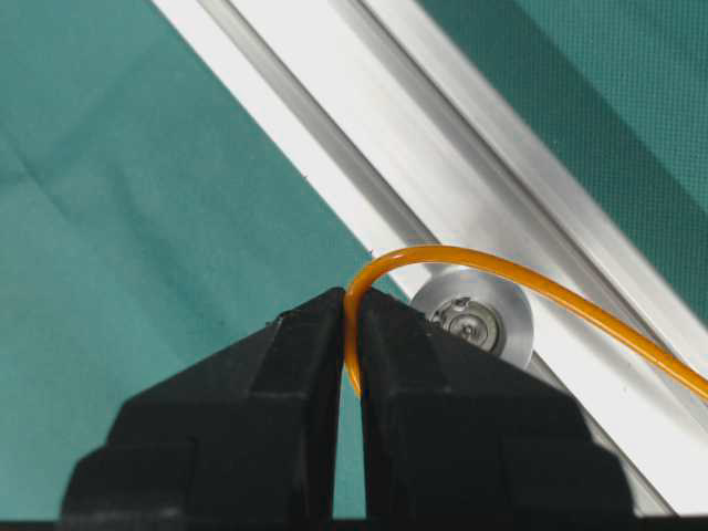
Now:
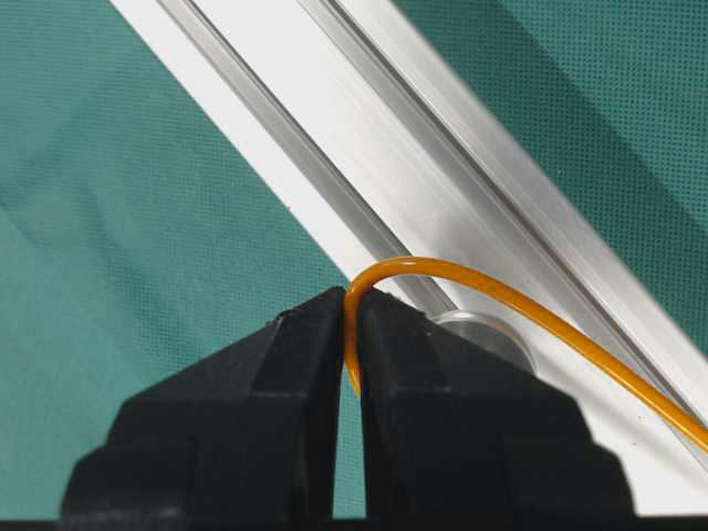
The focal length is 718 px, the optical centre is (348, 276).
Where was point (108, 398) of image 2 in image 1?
[137, 362]
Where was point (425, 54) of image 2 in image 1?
[435, 35]
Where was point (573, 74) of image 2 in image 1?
[575, 53]
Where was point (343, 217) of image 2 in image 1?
[359, 188]
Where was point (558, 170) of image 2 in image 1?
[560, 144]
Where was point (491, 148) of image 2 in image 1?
[497, 122]
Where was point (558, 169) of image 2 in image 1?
[560, 143]
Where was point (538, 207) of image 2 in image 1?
[540, 177]
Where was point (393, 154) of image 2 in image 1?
[405, 128]
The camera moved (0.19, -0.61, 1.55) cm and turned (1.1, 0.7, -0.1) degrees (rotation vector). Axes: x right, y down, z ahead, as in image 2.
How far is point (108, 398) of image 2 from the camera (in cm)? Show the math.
Same point in image 1: (137, 362)
Lens distortion: small
With the camera's turn undone = (137, 362) rotated by (-1.1, -0.7, 0.1) degrees = (127, 376)
Parallax in y = 376 - 398 = -22 px
Pixels from centre = 376 - 276 = 100 px
Depth = (focal length × move down - pixels from centre × move ahead) / parallax = (718 × (-0.61) - 100 × 1.55) / (-22) = (-437.98 - 155) / (-22) = -592.98 / (-22) = 27.0 cm
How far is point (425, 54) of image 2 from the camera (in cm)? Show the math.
Same point in image 1: (435, 35)
Lens distortion: small
With the camera's turn undone = (435, 35) rotated by (-1.1, -0.7, 0.1) degrees = (426, 51)
Parallax in y = 51 - 54 = -3 px, too small to triangulate
Estimated depth ≈ 19.1 cm
